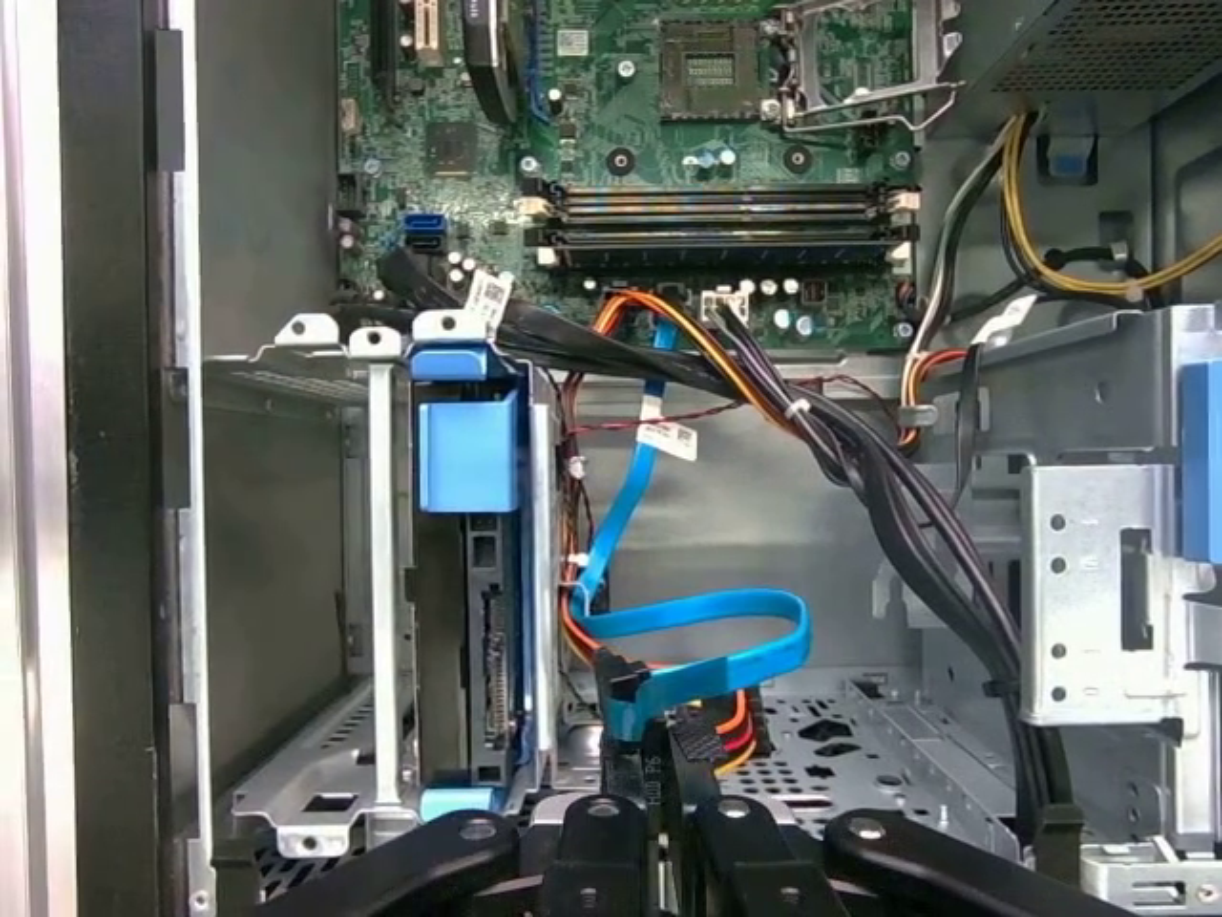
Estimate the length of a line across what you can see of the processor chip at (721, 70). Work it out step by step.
Real size ≈ 4.1 cm
Edge pixels: (661, 70), (758, 70)
Apparent size = 758 - 661 = 97 px
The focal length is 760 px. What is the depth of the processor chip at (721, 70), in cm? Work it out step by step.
Distance = focal length · real size / apparent size = 760 · 4.1 / 97 = 32.1 cm
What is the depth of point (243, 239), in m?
0.232
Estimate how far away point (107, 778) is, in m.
0.165
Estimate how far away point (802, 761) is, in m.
0.261
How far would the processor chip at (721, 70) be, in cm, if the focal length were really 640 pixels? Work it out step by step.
Distance = focal length · real size / apparent size = 640 · 4.1 / 97 = 27.1 cm
